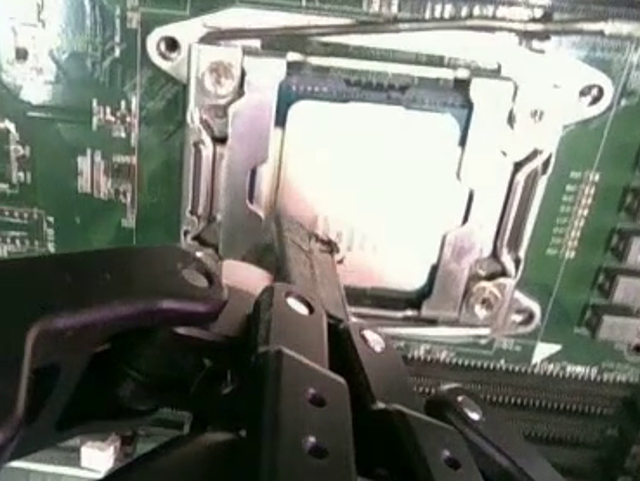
- which nearer point [370, 382] vs point [548, 339]: Point [370, 382]
- the cpu seen at [377, 181] range from camera: 0.16 m
- point [290, 327] observed depth: 0.11 m
